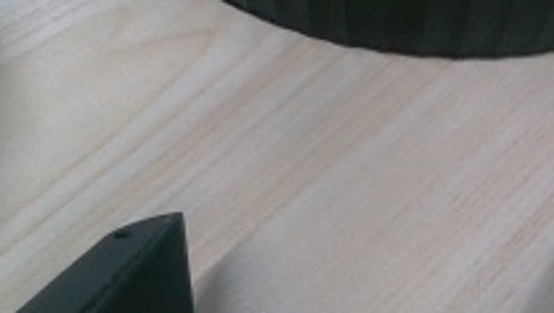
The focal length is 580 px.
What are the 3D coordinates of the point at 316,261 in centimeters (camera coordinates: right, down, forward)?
(0.8, 2.0, 10.7)

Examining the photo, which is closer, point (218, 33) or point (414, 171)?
point (414, 171)

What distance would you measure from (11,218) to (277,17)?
0.072 m

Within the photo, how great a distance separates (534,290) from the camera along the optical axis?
99 millimetres

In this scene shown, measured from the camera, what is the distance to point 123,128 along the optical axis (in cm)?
13.1

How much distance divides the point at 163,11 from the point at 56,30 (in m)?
0.025

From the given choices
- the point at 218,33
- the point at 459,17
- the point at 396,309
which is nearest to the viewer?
the point at 396,309

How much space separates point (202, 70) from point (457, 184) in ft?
0.209

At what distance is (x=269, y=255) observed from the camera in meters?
0.109

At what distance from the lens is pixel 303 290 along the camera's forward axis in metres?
0.105

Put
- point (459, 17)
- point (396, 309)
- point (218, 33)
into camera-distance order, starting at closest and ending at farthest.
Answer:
point (396, 309)
point (459, 17)
point (218, 33)

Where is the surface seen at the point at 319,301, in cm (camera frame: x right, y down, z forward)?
(0.8, 2.6, 10.3)

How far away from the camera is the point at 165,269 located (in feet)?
0.270

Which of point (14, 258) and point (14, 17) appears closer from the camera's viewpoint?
point (14, 258)

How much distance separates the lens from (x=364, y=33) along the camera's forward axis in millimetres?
131

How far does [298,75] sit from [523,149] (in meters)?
0.053

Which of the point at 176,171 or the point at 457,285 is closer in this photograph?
the point at 457,285

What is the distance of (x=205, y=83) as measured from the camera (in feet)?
0.444

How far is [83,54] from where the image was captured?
0.144 m

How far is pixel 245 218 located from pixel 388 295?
0.105 feet

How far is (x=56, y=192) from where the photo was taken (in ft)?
0.404

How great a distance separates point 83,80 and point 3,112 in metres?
0.018

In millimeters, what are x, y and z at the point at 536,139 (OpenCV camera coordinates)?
(56, -4, 118)
